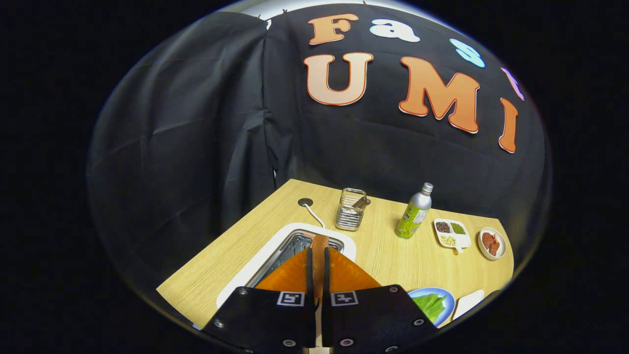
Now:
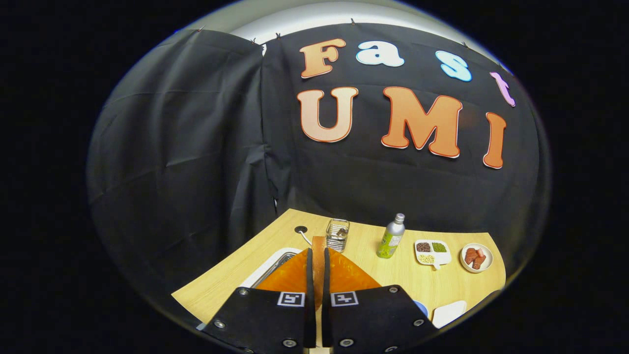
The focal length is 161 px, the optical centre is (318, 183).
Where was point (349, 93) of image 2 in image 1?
[363, 58]
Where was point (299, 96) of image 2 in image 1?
[305, 61]
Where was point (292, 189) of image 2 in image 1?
[293, 158]
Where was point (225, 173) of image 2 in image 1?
[219, 140]
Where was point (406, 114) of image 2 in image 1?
[425, 83]
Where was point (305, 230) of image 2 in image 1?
[311, 203]
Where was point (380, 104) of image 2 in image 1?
[397, 72]
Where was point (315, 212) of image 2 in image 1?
[320, 183]
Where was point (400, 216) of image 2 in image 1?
[428, 186]
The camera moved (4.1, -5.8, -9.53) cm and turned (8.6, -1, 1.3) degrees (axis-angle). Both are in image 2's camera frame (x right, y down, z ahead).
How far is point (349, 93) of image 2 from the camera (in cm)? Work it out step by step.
Same point in image 1: (363, 58)
Lens distortion: too large to triangulate
Depth by eye ≈ 61.8 cm
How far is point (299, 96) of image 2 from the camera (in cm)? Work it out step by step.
Same point in image 1: (305, 61)
Lens distortion: too large to triangulate
Depth by eye ≈ 74.9 cm
